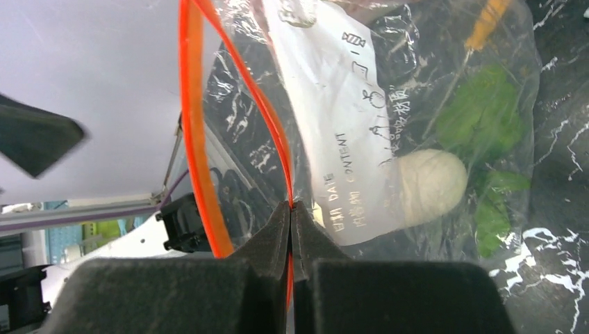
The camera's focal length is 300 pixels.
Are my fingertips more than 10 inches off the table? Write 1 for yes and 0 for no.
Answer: 0
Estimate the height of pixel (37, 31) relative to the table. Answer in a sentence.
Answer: Relative to the table, the height of pixel (37, 31) is 8.7 inches.
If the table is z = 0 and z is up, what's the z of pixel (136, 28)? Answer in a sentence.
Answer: Pixel (136, 28) is 3.6 inches above the table.
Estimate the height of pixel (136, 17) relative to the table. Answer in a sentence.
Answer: Pixel (136, 17) is 3.8 inches above the table.
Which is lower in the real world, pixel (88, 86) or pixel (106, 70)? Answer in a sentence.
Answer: Of pixel (88, 86) and pixel (106, 70), pixel (106, 70) is lower.
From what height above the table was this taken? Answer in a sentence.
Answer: The lens's height over the table is 12.9 inches.
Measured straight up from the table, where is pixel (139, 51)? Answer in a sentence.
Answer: Pixel (139, 51) is 3.1 inches above the table.
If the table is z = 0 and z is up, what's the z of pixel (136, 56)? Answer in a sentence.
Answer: Pixel (136, 56) is 3.1 inches above the table.
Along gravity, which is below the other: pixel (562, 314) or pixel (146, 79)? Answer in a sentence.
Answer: Of pixel (562, 314) and pixel (146, 79), pixel (562, 314) is lower.
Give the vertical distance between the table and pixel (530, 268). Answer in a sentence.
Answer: Measured up from the table, pixel (530, 268) is at 0.0 inches.
